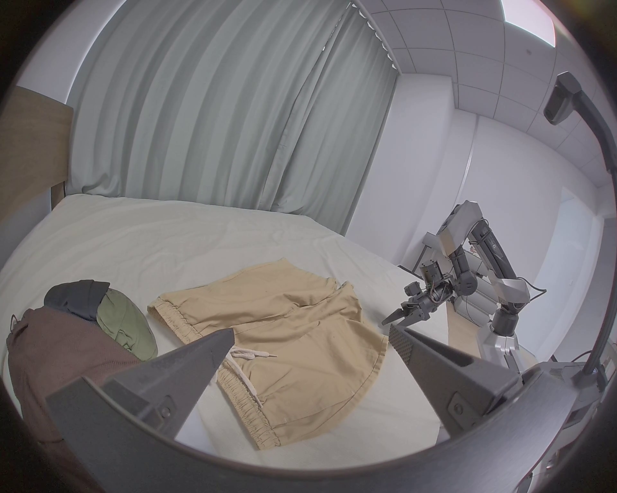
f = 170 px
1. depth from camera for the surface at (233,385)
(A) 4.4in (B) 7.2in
(B)
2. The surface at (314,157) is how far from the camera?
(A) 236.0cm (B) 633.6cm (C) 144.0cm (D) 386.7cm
(C)
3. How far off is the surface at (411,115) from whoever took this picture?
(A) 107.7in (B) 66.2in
(B)
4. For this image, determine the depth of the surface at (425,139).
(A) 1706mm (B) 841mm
(A)
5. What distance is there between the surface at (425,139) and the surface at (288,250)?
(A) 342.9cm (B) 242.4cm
(B)
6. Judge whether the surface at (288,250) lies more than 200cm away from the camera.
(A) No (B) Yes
(A)
